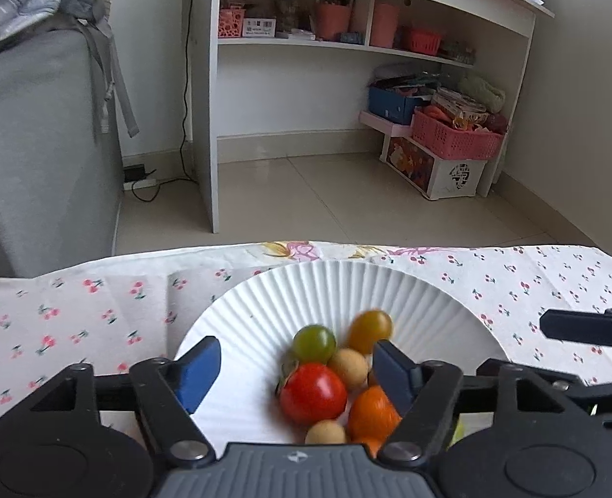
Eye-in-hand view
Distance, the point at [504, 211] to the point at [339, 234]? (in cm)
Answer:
About 66.1 centimeters.
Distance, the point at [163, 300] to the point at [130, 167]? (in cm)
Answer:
About 90.7 centimeters.
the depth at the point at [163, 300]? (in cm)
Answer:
About 27.5 centimeters.
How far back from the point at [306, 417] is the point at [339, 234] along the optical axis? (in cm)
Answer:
About 78.5 centimeters.
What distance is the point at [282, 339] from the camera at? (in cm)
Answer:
About 23.6 centimeters.
